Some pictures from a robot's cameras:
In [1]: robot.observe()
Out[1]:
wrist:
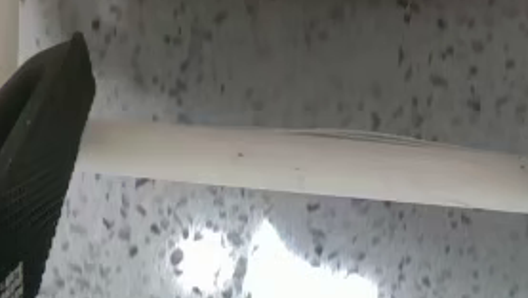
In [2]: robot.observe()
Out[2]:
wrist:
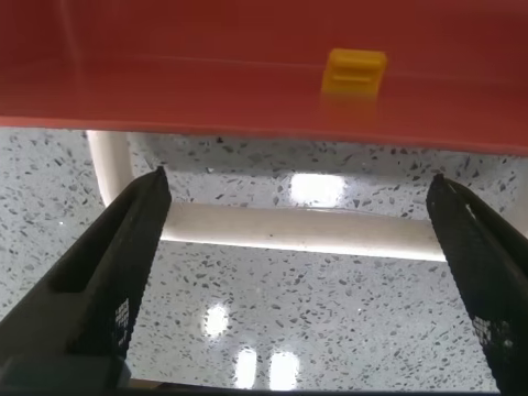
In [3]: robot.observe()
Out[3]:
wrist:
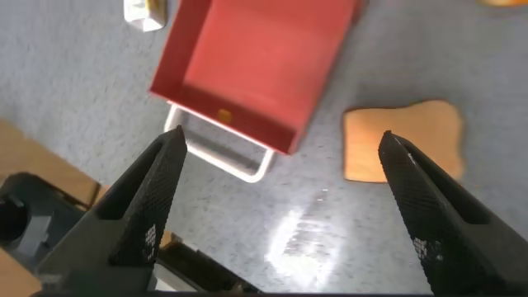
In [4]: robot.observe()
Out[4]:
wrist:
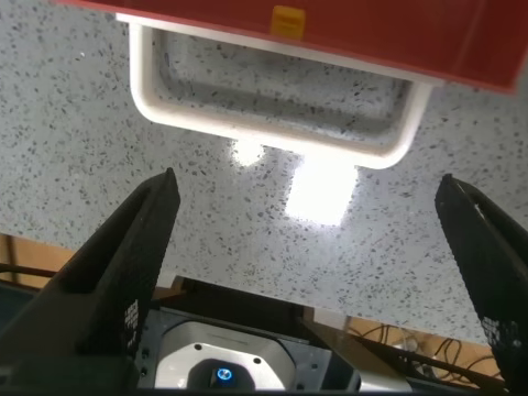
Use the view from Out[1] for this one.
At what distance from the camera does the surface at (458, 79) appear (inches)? 6.2 inches, roughly.
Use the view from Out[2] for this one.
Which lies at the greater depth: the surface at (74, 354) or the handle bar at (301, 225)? Farther: the handle bar at (301, 225)
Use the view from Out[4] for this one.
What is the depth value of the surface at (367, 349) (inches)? 14.5 inches.
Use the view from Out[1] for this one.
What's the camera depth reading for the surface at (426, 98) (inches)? Roughly 6.3 inches.
